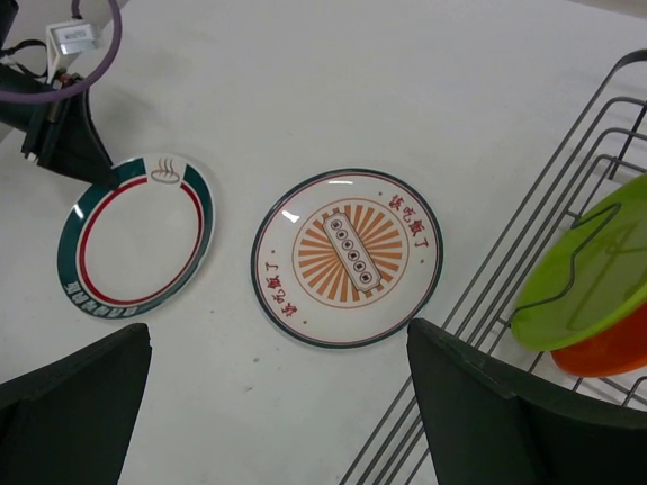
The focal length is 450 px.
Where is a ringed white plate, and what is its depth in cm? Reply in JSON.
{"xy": [348, 250], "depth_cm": 42.5}
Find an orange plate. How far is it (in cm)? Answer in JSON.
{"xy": [620, 349], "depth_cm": 24.7}
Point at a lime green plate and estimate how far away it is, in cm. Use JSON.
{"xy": [592, 280], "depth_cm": 27.6}
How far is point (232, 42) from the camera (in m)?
0.578
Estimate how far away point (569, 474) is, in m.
0.061
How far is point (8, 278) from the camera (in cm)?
54.4
